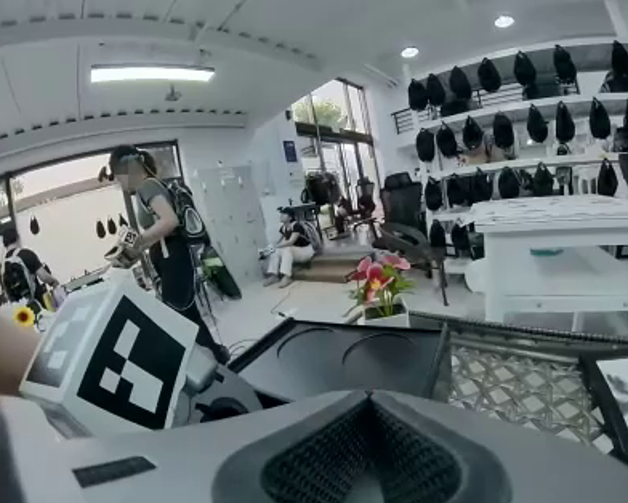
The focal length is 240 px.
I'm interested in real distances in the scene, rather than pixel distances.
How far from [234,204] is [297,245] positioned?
128.5 cm

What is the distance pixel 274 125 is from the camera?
4892mm

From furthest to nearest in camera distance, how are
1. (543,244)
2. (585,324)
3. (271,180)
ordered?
(271,180) → (585,324) → (543,244)

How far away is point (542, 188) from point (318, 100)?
5.735 meters

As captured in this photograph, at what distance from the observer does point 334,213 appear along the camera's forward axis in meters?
5.541

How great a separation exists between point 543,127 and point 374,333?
1.887 m

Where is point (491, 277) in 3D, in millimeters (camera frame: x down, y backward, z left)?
(63, -521, -455)

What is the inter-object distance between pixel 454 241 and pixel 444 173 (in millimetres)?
560

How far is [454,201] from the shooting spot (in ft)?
5.582

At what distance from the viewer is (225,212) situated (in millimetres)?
3955

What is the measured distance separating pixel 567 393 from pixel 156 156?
503.4 centimetres

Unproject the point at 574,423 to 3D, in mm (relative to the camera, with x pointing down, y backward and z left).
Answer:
(183, -126, -267)

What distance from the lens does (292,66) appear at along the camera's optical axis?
108.44 inches

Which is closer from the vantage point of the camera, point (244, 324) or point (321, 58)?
point (244, 324)

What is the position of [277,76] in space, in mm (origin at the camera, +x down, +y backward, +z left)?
(-2510, -3195, 605)

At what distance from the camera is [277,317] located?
2390 millimetres

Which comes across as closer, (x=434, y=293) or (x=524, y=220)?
(x=524, y=220)

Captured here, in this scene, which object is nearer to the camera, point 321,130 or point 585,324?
point 585,324

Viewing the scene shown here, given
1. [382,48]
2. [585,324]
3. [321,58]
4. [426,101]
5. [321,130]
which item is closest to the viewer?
[585,324]

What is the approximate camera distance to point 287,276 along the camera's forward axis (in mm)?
3545

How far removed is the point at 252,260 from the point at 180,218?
2.851m

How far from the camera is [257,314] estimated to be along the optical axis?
265.1 cm

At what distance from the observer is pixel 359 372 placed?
0.764 ft
